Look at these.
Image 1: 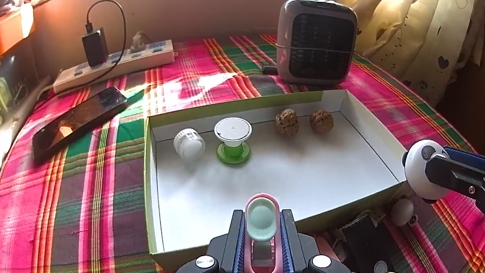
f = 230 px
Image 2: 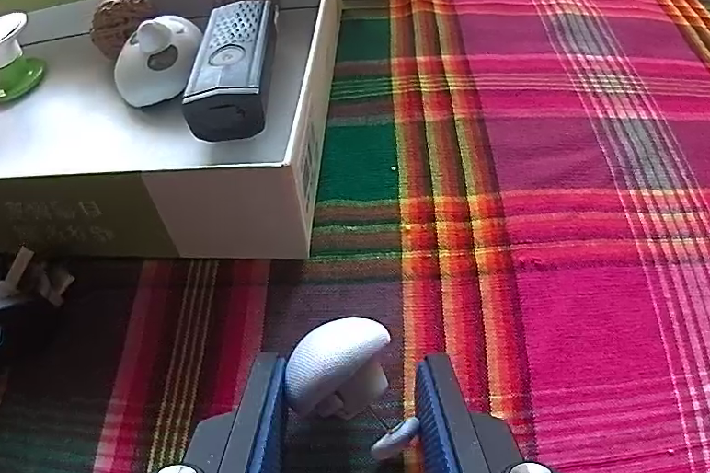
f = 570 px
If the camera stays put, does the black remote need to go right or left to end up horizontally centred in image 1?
left
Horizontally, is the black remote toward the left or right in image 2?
left
